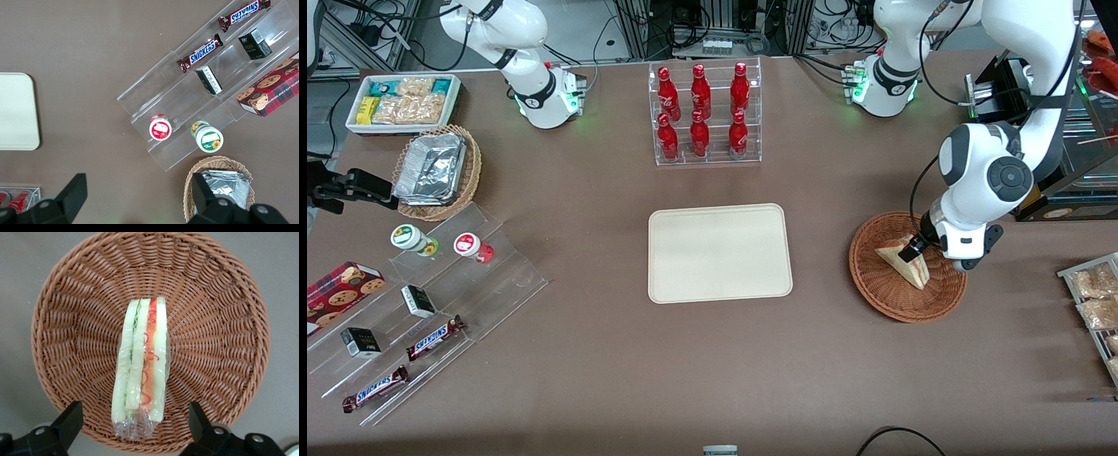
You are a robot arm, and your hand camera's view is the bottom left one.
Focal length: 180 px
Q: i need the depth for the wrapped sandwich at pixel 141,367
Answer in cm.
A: 17.8
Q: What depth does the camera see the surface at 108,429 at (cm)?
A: 25.6
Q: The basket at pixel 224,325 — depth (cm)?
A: 25.4
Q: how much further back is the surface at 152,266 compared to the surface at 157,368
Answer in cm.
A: 6.4
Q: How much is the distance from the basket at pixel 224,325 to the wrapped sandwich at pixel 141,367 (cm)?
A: 14.5
